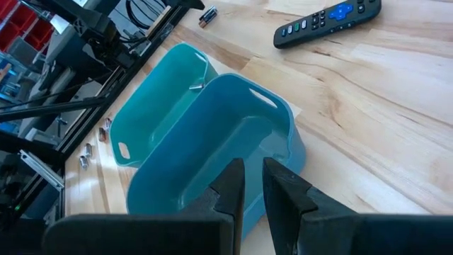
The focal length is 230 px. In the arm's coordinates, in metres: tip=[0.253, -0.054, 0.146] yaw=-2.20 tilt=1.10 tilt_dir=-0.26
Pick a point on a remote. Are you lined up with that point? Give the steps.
Remote: at (354, 11)
Where the gripper would land if lowered straight down: (338, 228)
Error right in the picture ≈ 0.092 m
Error up in the picture ≈ 0.238 m
Picture right, in the arm's axes = (cos(yaw), sin(yaw)) = (cos(-2.20), sin(-2.20)) = (-0.589, -0.808)
Picture up, in the arm's axes = (-sin(yaw), cos(yaw)) = (0.808, -0.589)
Move = error right × picture right + error up × picture up = 0.092 × (-0.589, -0.808) + 0.238 × (0.808, -0.589) = (0.138, -0.215) m
New position = tip + move = (0.253, -0.054) + (0.138, -0.215) = (0.391, -0.269) m
Length of the move = √(0.138² + (-0.215)²) = 0.255 m
Lined up (within 0.02 m)? 0.255 ≥ 0.02, so no
